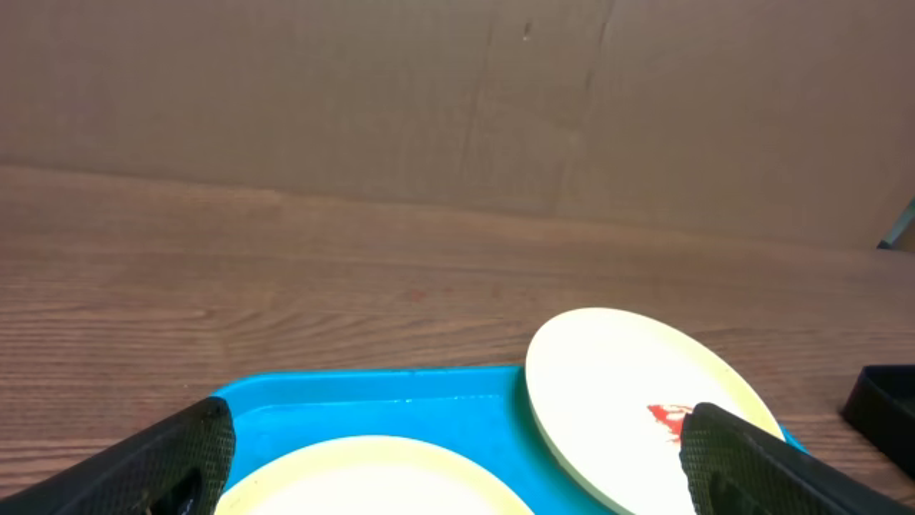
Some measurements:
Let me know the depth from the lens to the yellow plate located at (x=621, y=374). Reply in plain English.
Along the camera's viewing axis, the yellow plate located at (x=621, y=374) is 37 centimetres out.

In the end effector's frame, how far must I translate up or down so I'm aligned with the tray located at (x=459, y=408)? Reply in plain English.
The up/down move of the end effector in its own frame that lines it up with the tray located at (x=459, y=408) is 16 centimetres down.

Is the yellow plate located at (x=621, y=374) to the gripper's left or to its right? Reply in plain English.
Relative to the end effector, the yellow plate located at (x=621, y=374) falls on the right.

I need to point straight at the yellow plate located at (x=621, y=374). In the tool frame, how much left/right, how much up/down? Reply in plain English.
The in-plane displacement from the gripper axis to the yellow plate located at (x=621, y=374) amounts to 13 centimetres right and 17 centimetres down.

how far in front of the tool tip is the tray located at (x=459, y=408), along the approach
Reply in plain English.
The forward distance from the fingertips along the tool axis to the tray located at (x=459, y=408) is 17 centimetres.

